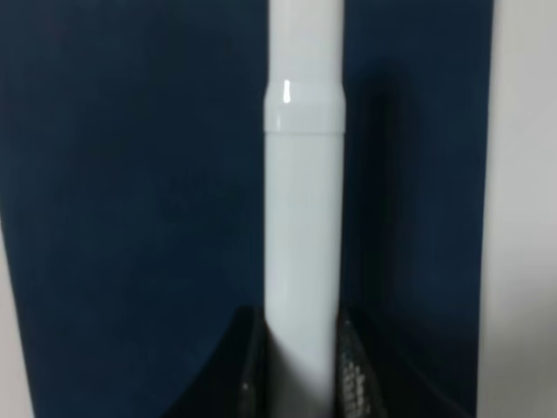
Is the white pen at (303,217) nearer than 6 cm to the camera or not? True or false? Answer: False.
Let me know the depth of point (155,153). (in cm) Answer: 16.5 cm.
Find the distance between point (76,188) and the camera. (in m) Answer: 0.167 m.
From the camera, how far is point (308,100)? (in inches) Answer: 3.8 in.
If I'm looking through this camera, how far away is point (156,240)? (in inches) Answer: 6.7 in.
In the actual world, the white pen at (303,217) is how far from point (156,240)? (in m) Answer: 0.085 m.
